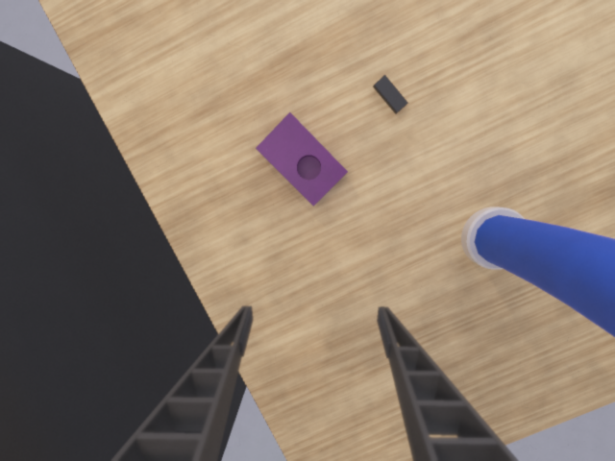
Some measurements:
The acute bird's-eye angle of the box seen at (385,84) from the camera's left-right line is 48 degrees.
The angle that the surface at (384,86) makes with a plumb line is 89 degrees.
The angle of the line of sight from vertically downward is 8 degrees.
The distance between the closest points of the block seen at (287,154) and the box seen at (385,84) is 10.7 cm.
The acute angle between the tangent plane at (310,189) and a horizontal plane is 0 degrees.
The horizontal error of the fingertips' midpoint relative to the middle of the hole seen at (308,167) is 8.3 cm.
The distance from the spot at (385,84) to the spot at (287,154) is 16.7 cm.
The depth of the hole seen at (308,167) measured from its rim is 1.9 cm.
